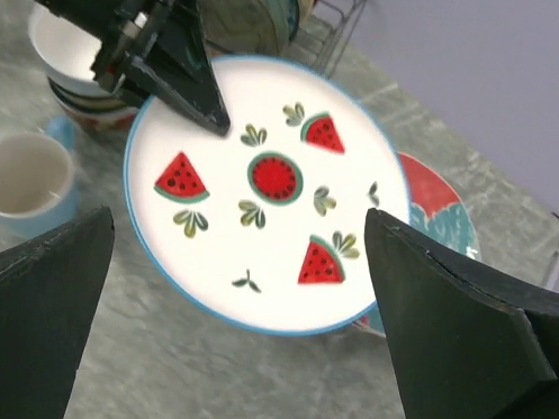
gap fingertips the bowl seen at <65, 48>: 367 millimeters
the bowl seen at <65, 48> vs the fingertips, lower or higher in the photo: higher
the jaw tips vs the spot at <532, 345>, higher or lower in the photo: higher
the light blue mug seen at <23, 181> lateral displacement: left 225 millimeters
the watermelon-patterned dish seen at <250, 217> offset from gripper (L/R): right 3 millimeters
